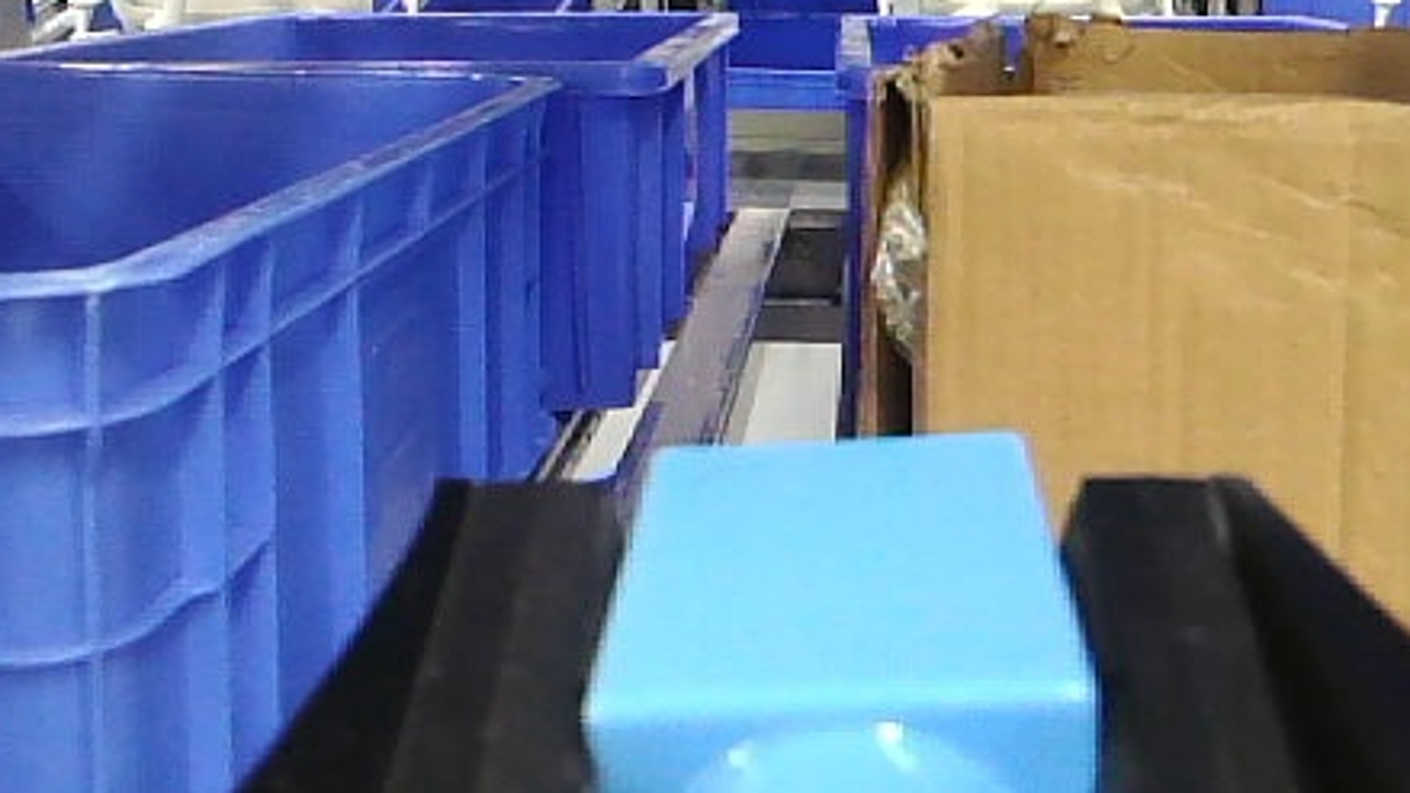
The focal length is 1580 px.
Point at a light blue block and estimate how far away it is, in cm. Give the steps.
Position in the image: (846, 698)
Endpoints: (586, 709), (1096, 709)
Apparent size = 1096 - 586 = 510 px
Real size ≈ 2.8 cm
Depth = focal length × real size / apparent size = 1580 × 2.8 / 510 = 8.7 cm
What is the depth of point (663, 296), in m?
0.83
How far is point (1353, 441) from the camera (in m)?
0.39
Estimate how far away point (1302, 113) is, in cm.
38.6
